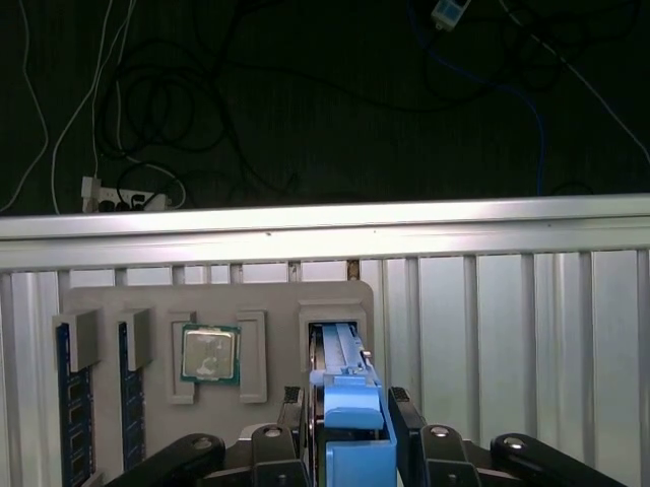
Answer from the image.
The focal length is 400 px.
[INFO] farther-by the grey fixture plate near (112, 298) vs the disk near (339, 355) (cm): 9
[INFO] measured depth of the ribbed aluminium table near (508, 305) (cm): 27
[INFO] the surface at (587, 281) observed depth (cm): 27
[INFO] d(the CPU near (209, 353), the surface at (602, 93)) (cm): 129
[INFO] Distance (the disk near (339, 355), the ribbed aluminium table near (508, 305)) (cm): 16
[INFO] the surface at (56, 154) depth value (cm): 110
